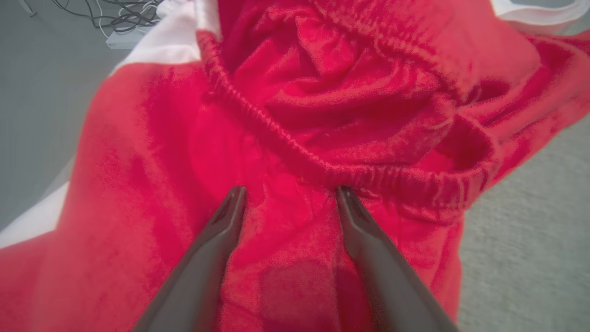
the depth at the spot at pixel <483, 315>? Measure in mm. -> From where the picture was taken, the spot at pixel <483, 315> is about 84mm away.
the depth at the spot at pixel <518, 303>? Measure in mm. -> From where the picture was taken, the spot at pixel <518, 303> is about 84mm away.
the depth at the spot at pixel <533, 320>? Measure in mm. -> From where the picture was taken, the spot at pixel <533, 320> is about 81mm away.
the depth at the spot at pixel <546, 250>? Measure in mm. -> From where the picture was taken, the spot at pixel <546, 250> is about 92mm away.
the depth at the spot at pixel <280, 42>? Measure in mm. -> From where the picture was taken, the spot at pixel <280, 42> is about 113mm away.
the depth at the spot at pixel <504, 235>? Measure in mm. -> From where the picture was taken, the spot at pixel <504, 235> is about 96mm away.
